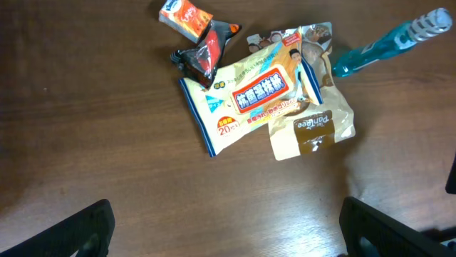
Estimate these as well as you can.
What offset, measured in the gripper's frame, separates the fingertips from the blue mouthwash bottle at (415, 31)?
0.254 metres right, then 0.053 metres up, then 0.267 metres forward

